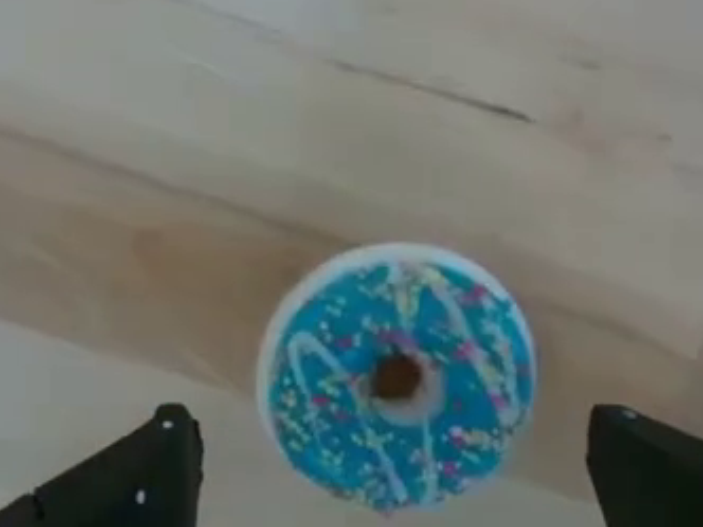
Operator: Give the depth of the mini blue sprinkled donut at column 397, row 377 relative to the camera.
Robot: 11.2 centimeters or so.
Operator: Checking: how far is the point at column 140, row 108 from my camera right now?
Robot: It's roughly 12.4 centimeters from the lens.
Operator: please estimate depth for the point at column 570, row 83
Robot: The depth is 12.6 centimeters.
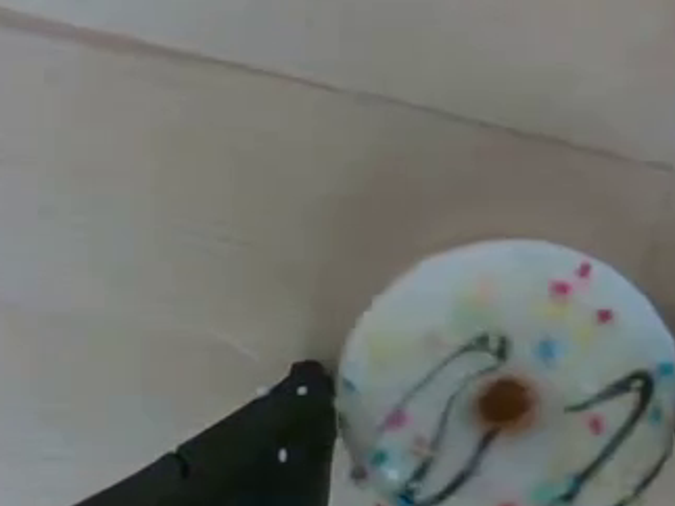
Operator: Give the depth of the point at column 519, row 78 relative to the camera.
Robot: 9.1 centimeters or so.
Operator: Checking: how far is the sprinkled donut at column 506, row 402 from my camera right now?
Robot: It's roughly 9.1 centimeters from the lens.
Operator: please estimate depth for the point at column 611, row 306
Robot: The depth is 8.6 centimeters.
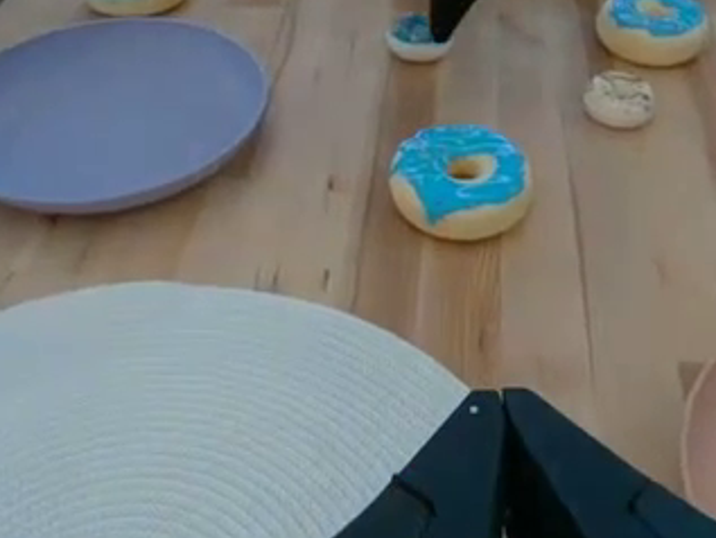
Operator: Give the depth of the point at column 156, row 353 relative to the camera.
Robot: 36.1 centimeters or so.
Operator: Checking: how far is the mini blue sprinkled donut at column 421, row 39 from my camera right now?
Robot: It's roughly 53.7 centimeters from the lens.
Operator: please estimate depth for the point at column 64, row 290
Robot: The depth is 39.5 centimeters.
